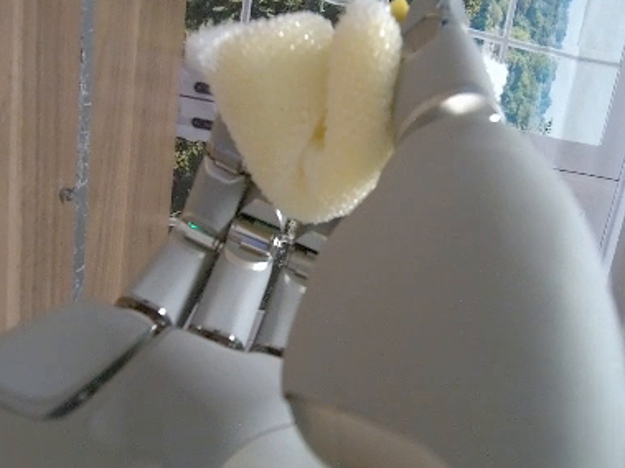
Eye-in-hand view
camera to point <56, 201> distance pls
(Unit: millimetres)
284mm.
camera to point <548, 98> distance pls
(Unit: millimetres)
605mm.
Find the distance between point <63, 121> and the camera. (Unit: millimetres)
285mm.
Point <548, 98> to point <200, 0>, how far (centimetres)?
56.1cm.
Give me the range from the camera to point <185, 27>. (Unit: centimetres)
56.7cm.
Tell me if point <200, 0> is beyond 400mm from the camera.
Yes.
